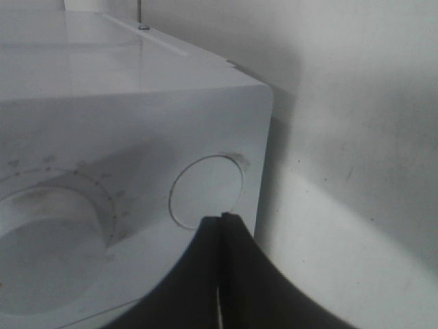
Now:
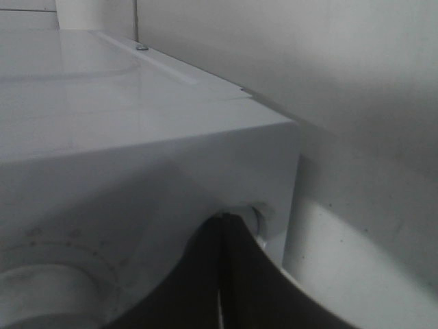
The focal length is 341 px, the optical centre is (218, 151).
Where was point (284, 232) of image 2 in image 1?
[258, 183]
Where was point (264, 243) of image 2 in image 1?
[241, 192]
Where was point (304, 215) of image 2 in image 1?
[278, 173]
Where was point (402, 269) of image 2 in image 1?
[351, 208]
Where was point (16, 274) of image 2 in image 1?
[34, 191]
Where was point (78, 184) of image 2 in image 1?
[84, 123]
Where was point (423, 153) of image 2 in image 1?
[369, 109]
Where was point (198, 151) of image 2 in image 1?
[184, 103]
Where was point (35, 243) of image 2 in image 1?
[49, 169]
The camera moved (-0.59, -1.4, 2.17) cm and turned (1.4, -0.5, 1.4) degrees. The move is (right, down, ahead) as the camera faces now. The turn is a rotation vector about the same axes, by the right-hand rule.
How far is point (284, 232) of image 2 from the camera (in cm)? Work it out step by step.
Same point in image 1: (258, 183)
Lens distortion: small
With the camera's turn undone = (258, 183) rotated by (-1.4, 0.5, -1.4) degrees = (262, 190)
Parallax in y = 190 - 232 = -42 px
Pixels from centre = 190 - 151 = 39 px
Depth = (focal length · move down - pixels from centre · move ahead) / parallax = (341 · (-1.4) - 39 · 2.17) / (-42) = (-477.4 - 84.63) / (-42) = -562.03 / (-42) = 13.4 cm
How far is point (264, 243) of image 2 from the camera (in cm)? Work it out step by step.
Same point in image 1: (241, 192)
Lens distortion: small
With the camera's turn undone = (241, 192) rotated by (-1.4, 0.5, -1.4) degrees = (245, 200)
Parallax in y = 200 - 243 = -43 px
Pixels from centre = 200 - 151 = 49 px
Depth = (focal length · move down - pixels from centre · move ahead) / parallax = (341 · (-1.4) - 49 · 2.17) / (-43) = (-477.4 - 106.33) / (-43) = -583.73 / (-43) = 13.6 cm
